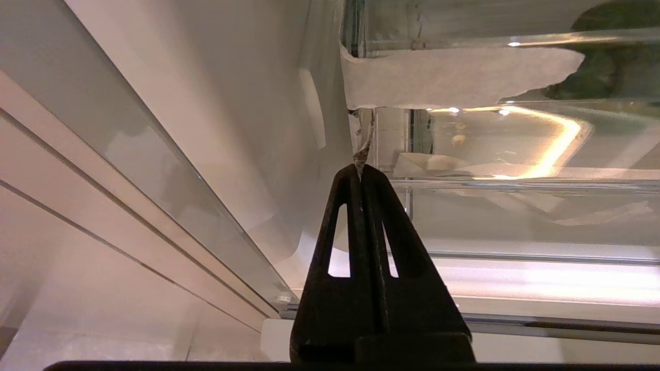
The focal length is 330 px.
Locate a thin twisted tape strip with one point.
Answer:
(365, 144)

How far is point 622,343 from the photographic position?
0.689 feet

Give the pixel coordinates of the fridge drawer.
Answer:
(515, 136)
